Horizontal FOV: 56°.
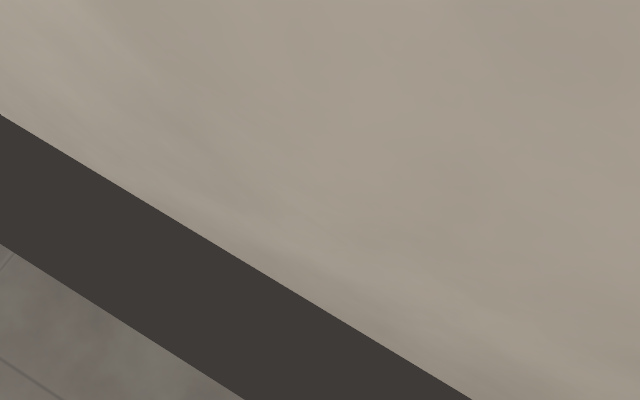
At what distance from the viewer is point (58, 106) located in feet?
1.854

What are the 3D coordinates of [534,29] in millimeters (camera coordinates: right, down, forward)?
(66, -52, 182)

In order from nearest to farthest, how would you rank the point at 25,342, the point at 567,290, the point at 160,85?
the point at 567,290 → the point at 160,85 → the point at 25,342

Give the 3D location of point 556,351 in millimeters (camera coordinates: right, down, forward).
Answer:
(159, 102, 402)

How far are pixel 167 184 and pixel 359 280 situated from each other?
0.219m

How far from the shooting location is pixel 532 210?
26.9cm

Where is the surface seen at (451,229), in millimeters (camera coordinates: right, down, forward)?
(73, 16, 331)

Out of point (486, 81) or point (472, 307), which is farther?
point (472, 307)

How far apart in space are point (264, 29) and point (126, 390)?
0.511 metres

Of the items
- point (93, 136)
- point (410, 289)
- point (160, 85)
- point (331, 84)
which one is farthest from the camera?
point (93, 136)

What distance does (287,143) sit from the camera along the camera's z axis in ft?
1.157

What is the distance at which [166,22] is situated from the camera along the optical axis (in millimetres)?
307

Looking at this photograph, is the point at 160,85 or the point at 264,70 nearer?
the point at 264,70

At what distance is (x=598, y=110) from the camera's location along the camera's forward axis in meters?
0.196

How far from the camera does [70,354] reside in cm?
65.6

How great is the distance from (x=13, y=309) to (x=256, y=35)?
21.43 inches

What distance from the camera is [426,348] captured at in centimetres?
58.6

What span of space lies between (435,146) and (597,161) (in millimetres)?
71

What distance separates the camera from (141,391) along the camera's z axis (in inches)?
25.50

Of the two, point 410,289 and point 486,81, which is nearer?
point 486,81

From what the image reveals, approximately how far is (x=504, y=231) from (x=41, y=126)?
0.569 m

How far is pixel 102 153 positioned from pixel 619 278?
51.8cm

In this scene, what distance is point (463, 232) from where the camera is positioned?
0.326 metres
